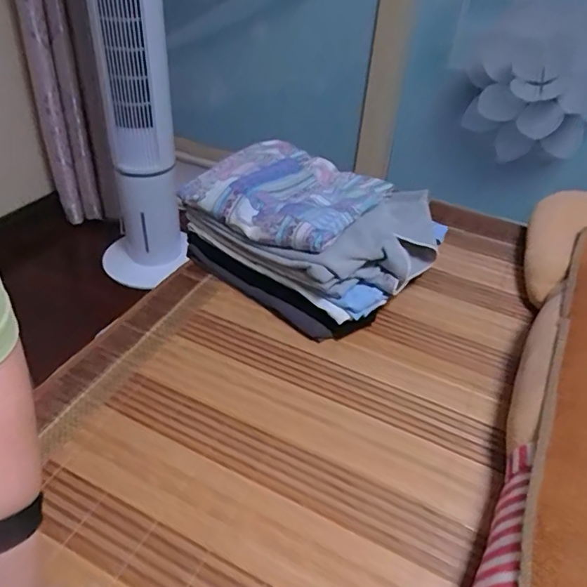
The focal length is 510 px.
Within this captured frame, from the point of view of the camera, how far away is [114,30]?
4.259 feet

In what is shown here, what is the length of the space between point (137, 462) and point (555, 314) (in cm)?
58.4

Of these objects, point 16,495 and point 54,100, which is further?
point 54,100

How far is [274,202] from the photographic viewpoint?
2.742 feet

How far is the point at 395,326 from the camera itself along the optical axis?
2.639ft

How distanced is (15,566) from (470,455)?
19.85 inches

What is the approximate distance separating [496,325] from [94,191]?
1.533 metres

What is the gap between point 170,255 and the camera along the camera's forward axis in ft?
5.810

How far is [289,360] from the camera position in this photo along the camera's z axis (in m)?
0.741

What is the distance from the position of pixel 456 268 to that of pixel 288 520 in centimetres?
57.9

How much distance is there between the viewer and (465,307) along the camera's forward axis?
85.8 centimetres

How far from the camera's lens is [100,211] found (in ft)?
6.332

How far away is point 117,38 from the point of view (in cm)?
131.0

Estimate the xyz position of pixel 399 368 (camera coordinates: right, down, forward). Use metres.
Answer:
(0.153, 0.108, 0.736)

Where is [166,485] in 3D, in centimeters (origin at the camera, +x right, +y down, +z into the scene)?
(-14.1, 21.4, 57.0)

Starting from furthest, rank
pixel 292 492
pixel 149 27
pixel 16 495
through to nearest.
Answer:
pixel 149 27
pixel 292 492
pixel 16 495

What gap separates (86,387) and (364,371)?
1.226 feet

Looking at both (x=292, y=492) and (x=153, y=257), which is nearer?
(x=292, y=492)

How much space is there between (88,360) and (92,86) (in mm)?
1244

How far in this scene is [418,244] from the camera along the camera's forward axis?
0.810 meters

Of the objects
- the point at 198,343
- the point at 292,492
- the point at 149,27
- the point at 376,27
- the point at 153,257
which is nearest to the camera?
the point at 292,492

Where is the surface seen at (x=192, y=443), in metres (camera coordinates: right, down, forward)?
(-0.122, 0.181, 0.617)

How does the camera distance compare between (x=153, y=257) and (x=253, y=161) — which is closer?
(x=253, y=161)
